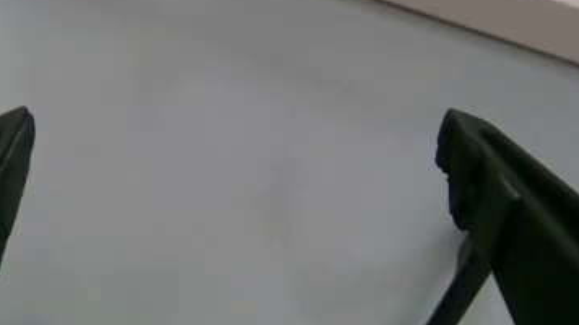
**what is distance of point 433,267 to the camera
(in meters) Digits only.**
0.280

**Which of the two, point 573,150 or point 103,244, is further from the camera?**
point 103,244

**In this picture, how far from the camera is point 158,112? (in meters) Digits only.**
0.292

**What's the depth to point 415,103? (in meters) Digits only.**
0.246

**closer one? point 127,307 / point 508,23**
point 508,23

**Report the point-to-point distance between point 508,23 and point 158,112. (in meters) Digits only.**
0.175

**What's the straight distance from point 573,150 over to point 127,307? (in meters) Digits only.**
0.285

